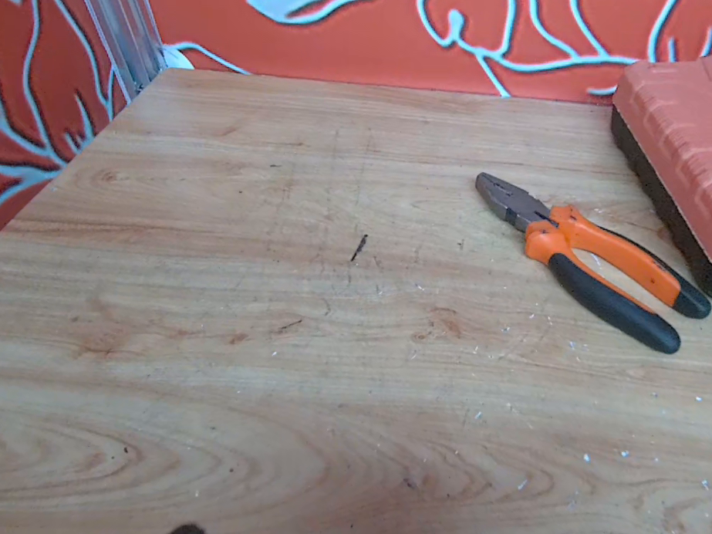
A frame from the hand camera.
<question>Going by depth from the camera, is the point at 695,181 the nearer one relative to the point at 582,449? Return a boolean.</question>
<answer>false</answer>
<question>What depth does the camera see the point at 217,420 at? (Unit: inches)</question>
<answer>Along the camera's viewing axis, the point at 217,420 is 10.6 in out.</answer>
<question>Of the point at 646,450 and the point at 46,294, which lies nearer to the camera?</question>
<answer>Between the point at 646,450 and the point at 46,294, the one that comes first in depth is the point at 646,450.</answer>
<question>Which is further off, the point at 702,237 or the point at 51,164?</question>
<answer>Between the point at 702,237 and the point at 51,164, the more distant from the lens is the point at 51,164.</answer>
